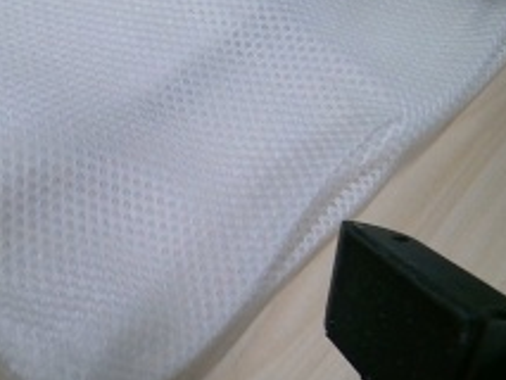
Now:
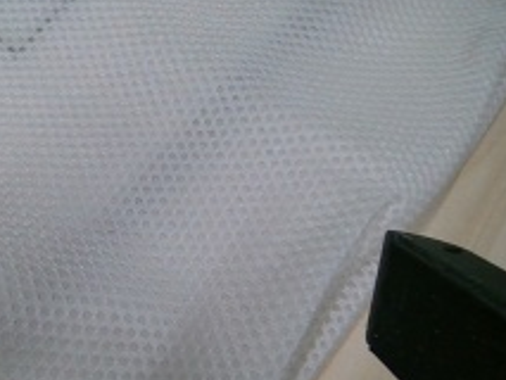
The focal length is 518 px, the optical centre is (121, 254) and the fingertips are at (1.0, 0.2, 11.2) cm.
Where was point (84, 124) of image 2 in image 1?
[136, 20]
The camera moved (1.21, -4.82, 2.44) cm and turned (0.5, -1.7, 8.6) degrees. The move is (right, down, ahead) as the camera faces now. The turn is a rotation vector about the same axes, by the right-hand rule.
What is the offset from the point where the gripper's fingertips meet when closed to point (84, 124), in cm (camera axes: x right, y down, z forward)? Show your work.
Match in image 1: (136, 20)
Lens distortion: small
Without the rotation = (136, 20) rotated by (-0.5, 1.7, -8.6) degrees = (117, 25)
Disparity in y = 25 - 124 = -99 px
Pixels from centre = 25 - 254 = -229 px
Depth = (focal length × move down - pixels from centre × move ahead) / disparity = (518 × (-4.82) - (-229) × 2.44) / (-99) = (-2496.76 - (-558.76)) / (-99) = -1938 / (-99) = 19.6 cm
Right of the camera = (x - centre x) × depth / focal length = (84 - 121) × 19.6 / 518 = -1.4 cm
Down from the camera = (y - centre y) × depth / focal length = (124 - 254) × 19.6 / 518 = -4.9 cm
Offset = (right, down, depth) - fingertips = (-1.4, -4.9, 19.6) - (1.0, 0.2, 11.2) = (-2.4, -5.1, 8.4) cm
If I closed now, would that point be between the fingertips? no
